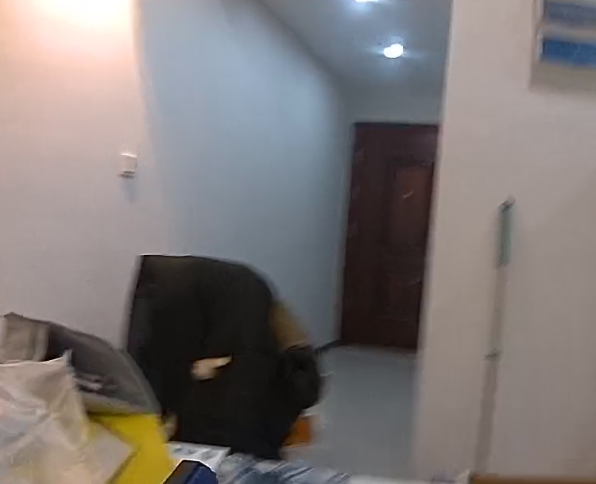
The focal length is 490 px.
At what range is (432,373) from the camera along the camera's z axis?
5.522 ft

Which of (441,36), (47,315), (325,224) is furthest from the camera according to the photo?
(325,224)

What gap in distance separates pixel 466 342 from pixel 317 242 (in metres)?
2.523

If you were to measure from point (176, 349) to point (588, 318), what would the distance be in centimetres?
138.8

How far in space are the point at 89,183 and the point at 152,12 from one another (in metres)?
0.825

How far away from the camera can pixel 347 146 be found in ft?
15.193

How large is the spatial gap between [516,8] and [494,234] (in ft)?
3.056

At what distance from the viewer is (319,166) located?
4.039 meters

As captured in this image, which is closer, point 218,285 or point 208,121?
point 218,285

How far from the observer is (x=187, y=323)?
4.828ft

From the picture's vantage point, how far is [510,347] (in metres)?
1.571

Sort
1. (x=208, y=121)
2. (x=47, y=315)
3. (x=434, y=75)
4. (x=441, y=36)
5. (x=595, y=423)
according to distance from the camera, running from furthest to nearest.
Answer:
(x=434, y=75), (x=441, y=36), (x=208, y=121), (x=47, y=315), (x=595, y=423)

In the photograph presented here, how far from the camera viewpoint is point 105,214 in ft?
6.293

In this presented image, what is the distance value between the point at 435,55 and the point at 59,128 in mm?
2736

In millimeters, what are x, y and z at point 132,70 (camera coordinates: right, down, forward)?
(-747, -750, 1957)

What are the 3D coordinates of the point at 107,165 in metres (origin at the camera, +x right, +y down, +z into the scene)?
(-0.796, -0.331, 1.904)

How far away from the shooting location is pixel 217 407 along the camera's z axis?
1413 millimetres

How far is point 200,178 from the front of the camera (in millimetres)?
2532

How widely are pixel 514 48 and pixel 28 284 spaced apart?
1.953 metres

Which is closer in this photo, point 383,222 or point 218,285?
point 218,285

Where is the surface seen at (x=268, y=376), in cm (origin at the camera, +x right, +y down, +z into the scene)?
(-9.9, 40.2, 145.4)

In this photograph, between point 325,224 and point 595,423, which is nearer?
point 595,423

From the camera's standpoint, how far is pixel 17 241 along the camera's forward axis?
1.504m
